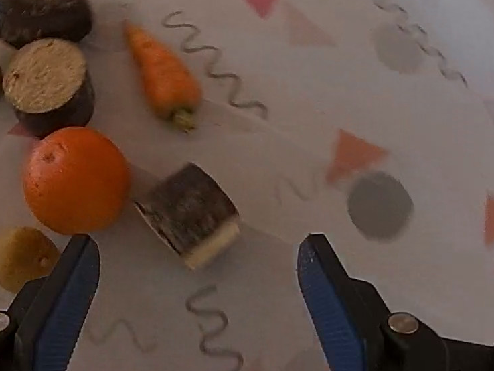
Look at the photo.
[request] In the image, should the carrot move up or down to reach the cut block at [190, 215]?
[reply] Down
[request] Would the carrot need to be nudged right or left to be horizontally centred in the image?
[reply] Right
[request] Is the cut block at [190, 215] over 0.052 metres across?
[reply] Nope
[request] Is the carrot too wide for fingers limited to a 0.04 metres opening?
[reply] Nope
